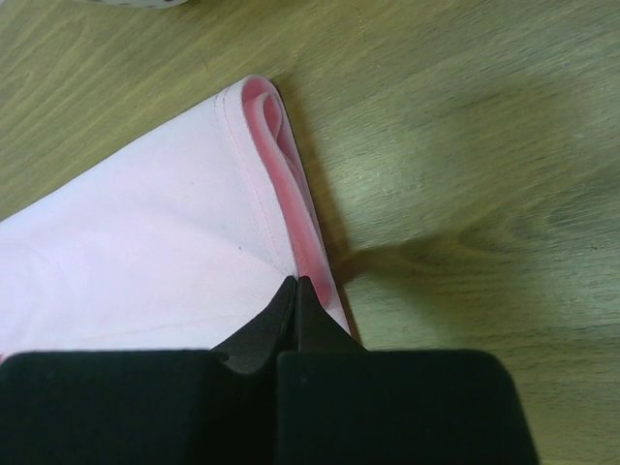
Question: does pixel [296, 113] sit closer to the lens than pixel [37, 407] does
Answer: no

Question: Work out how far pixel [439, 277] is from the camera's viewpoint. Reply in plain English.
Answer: Depth: 14.5cm.

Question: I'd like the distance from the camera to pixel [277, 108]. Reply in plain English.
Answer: Estimated at 15.4cm.

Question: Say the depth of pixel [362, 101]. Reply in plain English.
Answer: Its depth is about 14.3cm.

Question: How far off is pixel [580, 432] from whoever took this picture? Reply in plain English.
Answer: Around 13.3cm.

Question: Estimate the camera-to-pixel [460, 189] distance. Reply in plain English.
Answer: Somewhere near 13.4cm.

